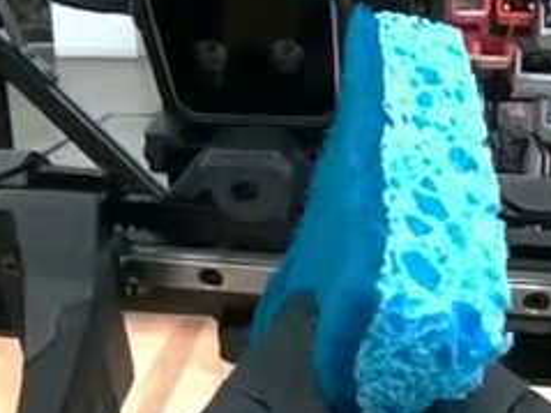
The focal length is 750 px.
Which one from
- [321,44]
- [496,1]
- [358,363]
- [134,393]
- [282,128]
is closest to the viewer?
[358,363]

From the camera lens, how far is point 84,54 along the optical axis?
18.073 feet

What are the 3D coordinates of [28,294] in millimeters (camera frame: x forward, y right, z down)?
(166, -54, 19)

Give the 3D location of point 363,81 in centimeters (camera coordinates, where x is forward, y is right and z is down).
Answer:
(9.7, 1.2, -1.6)

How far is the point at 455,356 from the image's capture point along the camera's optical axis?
72mm

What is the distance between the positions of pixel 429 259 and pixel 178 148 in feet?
0.414

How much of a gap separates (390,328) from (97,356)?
0.366 ft

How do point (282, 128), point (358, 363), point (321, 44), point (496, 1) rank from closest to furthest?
point (358, 363) → point (321, 44) → point (282, 128) → point (496, 1)

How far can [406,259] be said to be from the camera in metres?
0.076

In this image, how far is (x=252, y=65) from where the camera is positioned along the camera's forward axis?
18.3 centimetres

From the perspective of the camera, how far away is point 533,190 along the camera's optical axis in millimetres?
170

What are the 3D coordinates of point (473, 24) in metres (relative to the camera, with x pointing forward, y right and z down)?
(2.129, 0.572, -0.525)

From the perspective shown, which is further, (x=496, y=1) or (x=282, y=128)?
(x=496, y=1)

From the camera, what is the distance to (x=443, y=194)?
0.082m

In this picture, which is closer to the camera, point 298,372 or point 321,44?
point 298,372

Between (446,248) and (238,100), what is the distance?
12.2cm

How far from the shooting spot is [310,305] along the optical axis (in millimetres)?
97

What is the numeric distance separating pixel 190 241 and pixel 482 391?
12.8 centimetres

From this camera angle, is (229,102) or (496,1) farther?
(496,1)

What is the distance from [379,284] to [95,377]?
11.0 cm

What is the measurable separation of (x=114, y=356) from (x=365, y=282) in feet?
0.393

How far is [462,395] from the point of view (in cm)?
7.3

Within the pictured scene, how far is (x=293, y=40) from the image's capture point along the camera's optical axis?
17.4 centimetres
